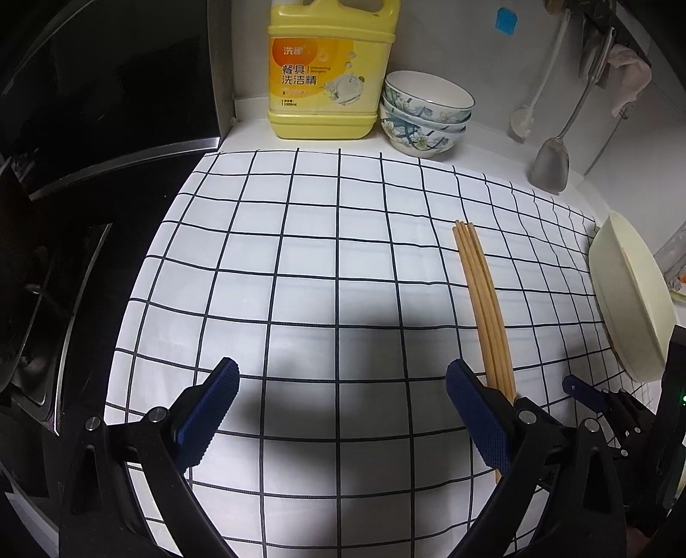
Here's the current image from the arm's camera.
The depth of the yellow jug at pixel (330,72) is 21.7 cm.
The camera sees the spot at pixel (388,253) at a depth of 22.0 cm.
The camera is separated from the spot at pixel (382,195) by 25.4 cm.
